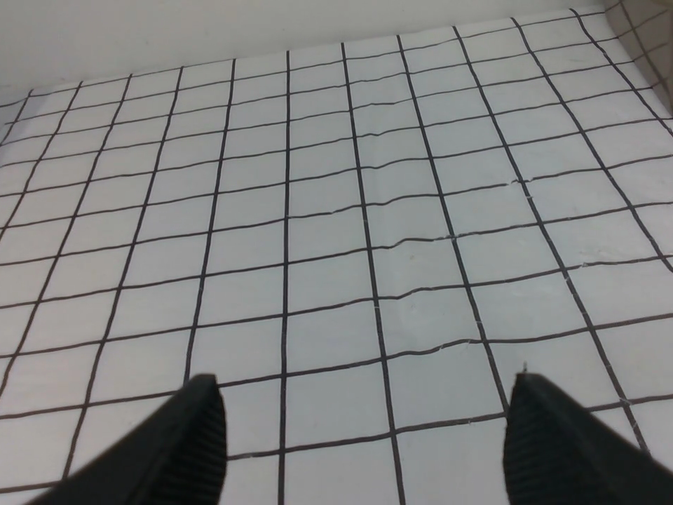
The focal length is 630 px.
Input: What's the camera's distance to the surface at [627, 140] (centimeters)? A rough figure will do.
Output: 39 cm.
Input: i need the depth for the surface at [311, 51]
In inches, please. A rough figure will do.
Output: 22 in.
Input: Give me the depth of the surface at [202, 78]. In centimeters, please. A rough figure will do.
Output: 56 cm.
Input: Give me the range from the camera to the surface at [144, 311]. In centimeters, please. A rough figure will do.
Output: 35 cm.
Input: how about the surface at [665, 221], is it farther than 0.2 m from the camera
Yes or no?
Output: Yes.
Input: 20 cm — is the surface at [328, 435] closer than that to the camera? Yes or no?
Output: No.
